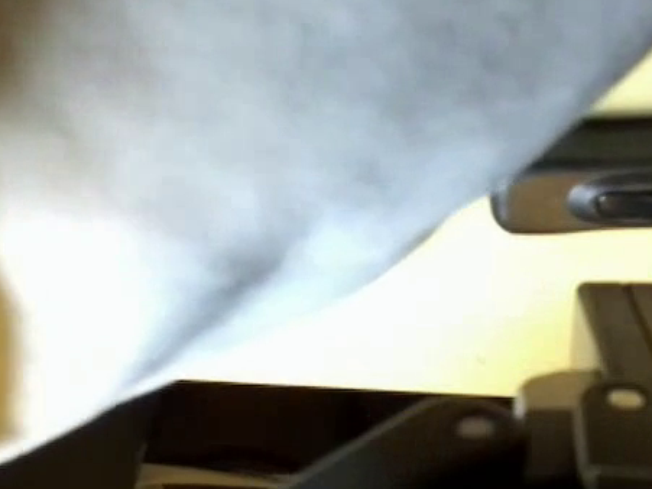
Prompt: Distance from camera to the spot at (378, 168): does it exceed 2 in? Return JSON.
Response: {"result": true}

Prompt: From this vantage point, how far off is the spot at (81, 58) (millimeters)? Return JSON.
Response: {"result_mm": 81}

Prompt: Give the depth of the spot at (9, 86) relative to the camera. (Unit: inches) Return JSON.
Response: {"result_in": 3.2}

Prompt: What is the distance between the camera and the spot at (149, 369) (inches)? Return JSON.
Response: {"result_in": 4.5}

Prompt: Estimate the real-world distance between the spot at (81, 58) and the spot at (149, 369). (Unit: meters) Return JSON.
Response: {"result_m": 0.043}

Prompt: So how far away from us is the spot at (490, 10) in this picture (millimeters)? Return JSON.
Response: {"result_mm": 85}

